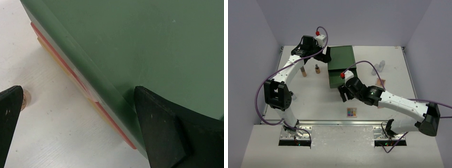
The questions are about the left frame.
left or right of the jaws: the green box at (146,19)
Right
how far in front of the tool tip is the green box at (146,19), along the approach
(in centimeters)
Roughly 5.2 cm
